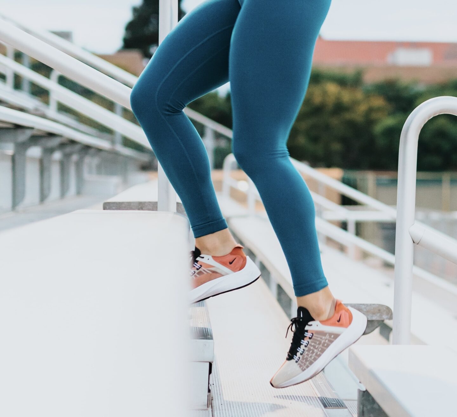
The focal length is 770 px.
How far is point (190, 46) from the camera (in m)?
1.71
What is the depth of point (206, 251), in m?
1.77
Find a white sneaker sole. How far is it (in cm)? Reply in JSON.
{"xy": [333, 349], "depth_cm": 163.4}
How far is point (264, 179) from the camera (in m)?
1.63
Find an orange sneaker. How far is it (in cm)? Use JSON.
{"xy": [318, 343], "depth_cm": 162.6}
